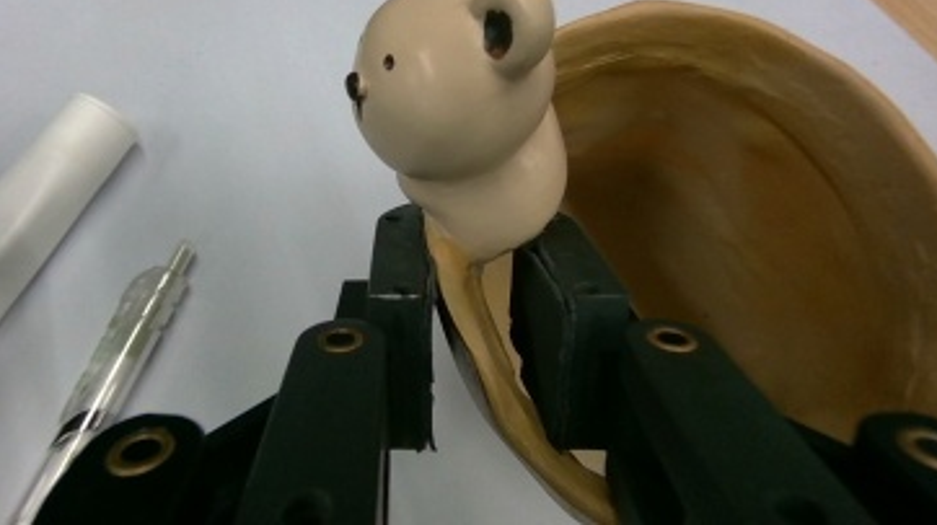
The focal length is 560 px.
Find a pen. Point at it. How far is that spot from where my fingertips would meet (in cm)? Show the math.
Where the fingertips would meet: pixel (465, 247), depth ≈ 11.2 cm
Pen: pixel (154, 293), depth ≈ 17.1 cm
Forward = object depth − fingertip depth = 17.1 − 11.2 = 5.9 cm
Right of the fingertips ≈ -9.0 cm
Down from the fingertips ≈ 1.8 cm
Distance = √(forward² + right² + down²) = √(5.9² + (-9.0)² + 1.8²) = 10.9 cm
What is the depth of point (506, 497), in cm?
15.1
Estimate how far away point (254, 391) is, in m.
0.164
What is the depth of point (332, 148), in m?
0.204
